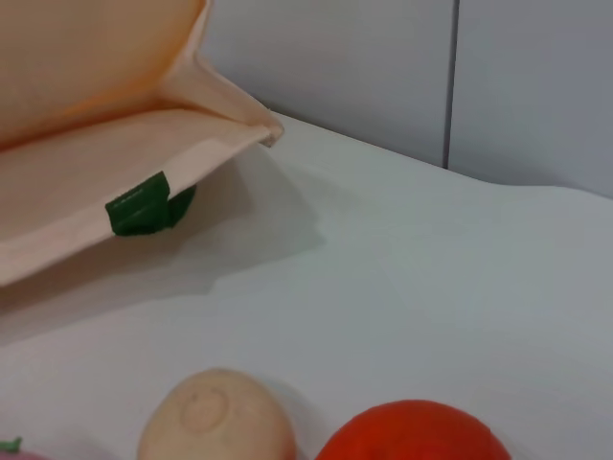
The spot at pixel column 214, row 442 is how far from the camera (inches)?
approximately 9.5 in

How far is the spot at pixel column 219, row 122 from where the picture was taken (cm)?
approximately 41.7 cm

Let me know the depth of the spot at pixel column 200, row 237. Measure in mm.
approximately 380 mm

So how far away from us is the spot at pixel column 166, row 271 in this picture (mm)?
approximately 356 mm

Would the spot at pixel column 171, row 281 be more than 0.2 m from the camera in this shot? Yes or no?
yes

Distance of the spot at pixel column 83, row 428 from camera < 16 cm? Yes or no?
no

